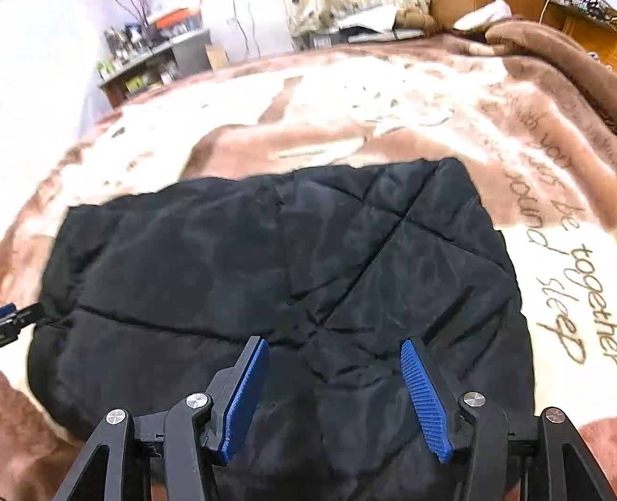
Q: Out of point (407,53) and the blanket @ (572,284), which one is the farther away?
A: point (407,53)
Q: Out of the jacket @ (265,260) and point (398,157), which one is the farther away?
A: point (398,157)
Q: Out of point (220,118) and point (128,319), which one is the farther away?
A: point (220,118)
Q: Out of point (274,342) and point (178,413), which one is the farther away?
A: point (274,342)
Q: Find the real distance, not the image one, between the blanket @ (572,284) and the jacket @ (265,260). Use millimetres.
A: 290
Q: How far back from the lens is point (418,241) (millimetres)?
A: 165
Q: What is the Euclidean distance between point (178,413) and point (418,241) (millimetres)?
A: 151
